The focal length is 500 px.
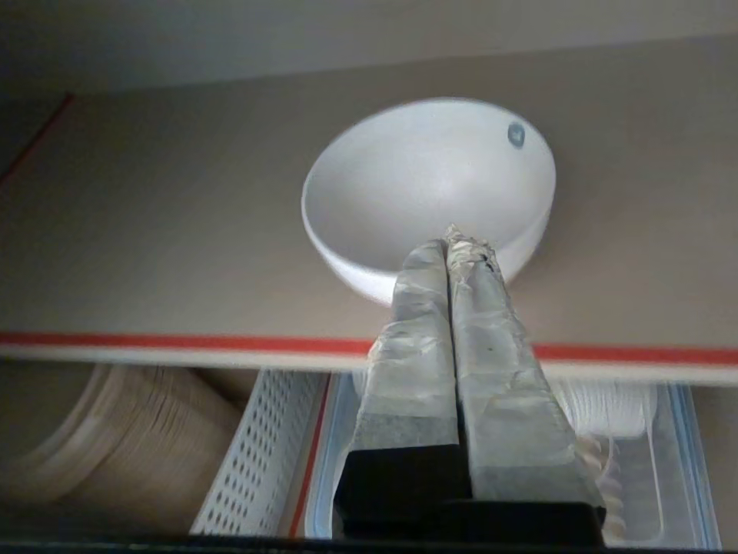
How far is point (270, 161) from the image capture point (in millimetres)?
362

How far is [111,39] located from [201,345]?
1.058 ft

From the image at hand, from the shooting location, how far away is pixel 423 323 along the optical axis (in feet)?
0.325

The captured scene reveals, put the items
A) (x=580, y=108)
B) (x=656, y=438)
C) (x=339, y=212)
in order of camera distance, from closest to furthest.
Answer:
(x=339, y=212) → (x=580, y=108) → (x=656, y=438)

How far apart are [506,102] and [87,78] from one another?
390 millimetres

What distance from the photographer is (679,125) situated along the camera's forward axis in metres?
0.298

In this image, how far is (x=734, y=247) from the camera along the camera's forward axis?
23.5cm

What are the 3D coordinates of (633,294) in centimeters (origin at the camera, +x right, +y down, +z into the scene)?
(13.0, 0.9, 23.2)

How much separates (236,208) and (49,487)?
0.250 metres

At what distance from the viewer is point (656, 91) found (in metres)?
0.323

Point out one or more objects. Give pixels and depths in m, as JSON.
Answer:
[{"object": "dish", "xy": [430, 184], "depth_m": 0.289}, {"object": "white perforated basket", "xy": [256, 453], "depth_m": 0.532}]

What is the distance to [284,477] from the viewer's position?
607 millimetres

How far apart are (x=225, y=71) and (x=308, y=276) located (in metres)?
0.256

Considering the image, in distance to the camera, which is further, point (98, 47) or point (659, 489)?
point (98, 47)

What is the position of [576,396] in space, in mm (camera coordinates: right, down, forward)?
(183, 106, 422)

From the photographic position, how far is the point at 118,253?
0.337m

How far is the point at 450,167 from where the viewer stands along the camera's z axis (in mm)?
284

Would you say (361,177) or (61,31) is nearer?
(361,177)
